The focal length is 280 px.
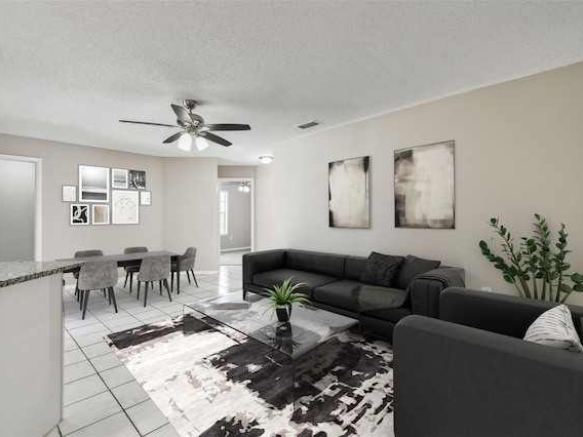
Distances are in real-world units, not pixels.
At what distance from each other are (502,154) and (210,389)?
11.9 ft

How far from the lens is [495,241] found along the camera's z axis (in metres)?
3.10

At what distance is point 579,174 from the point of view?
8.76ft

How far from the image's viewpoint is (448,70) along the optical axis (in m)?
2.80

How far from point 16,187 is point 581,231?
8.88m

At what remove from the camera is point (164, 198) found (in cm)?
668

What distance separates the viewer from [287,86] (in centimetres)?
310

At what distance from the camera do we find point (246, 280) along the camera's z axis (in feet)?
14.6

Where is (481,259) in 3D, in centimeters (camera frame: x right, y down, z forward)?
(211, 45, 318)

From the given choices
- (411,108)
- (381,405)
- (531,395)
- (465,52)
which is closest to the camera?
(531,395)

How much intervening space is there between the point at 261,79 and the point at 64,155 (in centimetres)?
460

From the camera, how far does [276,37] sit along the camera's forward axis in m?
2.23

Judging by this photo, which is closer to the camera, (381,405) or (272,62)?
(381,405)

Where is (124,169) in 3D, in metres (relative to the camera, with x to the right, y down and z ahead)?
(-3.64, -1.06, 5.99)

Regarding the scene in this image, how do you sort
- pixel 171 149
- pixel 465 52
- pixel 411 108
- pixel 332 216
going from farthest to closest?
1. pixel 171 149
2. pixel 332 216
3. pixel 411 108
4. pixel 465 52

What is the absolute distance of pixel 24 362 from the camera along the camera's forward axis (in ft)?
5.04

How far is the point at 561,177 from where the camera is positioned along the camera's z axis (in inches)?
108

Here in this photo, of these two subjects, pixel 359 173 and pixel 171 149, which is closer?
pixel 359 173

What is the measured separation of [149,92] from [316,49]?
200cm

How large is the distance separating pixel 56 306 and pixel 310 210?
375cm

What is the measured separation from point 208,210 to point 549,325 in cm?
632

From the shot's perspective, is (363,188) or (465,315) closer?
(465,315)

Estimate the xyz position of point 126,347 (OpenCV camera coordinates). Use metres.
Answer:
(-1.72, 1.34, 2.86)
